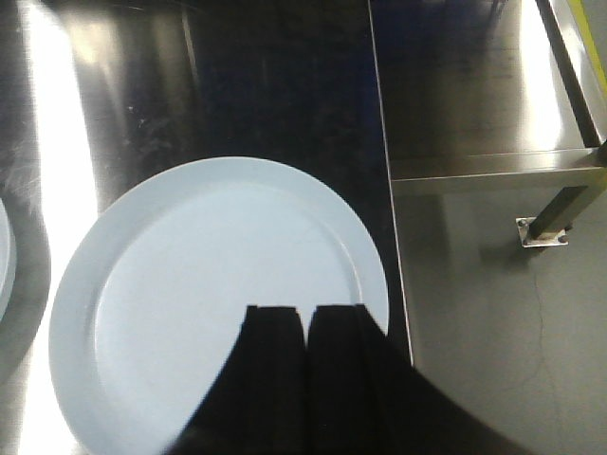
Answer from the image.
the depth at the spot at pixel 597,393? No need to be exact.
About 0.93 metres.
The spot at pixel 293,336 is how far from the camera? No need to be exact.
About 0.09 metres.
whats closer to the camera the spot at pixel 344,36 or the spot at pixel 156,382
The spot at pixel 156,382.
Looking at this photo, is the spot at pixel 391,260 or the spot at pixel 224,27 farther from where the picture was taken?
The spot at pixel 224,27.
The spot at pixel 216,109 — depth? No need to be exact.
About 0.35 metres.
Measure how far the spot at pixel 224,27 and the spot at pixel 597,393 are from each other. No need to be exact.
About 0.99 metres.
